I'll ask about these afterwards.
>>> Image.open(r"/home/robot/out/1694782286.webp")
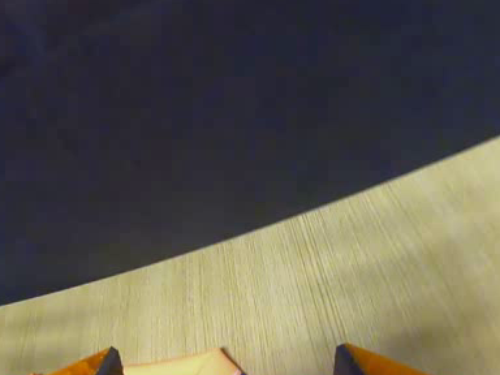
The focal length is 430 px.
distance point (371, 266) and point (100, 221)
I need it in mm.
283 millimeters
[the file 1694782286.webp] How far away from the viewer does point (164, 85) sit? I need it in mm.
315 millimeters
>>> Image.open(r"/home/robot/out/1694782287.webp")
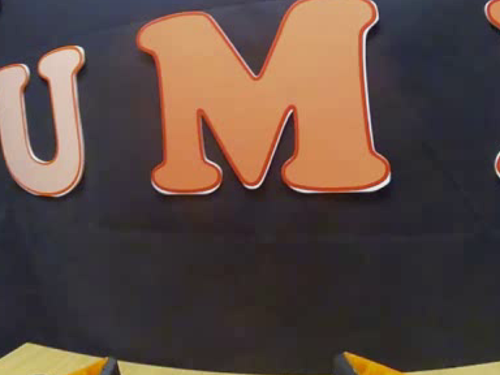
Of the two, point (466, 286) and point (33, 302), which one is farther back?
point (33, 302)
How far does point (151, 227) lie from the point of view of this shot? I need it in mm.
682 millimeters
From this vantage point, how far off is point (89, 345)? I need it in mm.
755 millimeters
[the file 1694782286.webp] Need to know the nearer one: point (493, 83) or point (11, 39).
point (11, 39)
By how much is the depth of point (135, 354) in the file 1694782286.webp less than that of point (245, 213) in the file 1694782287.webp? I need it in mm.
254 millimeters
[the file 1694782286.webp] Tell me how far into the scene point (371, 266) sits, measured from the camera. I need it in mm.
372 millimeters
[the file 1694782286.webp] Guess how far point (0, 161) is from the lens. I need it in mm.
349 millimeters
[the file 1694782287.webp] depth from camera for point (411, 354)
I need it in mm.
622 millimeters
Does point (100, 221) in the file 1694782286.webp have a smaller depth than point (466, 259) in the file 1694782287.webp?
yes
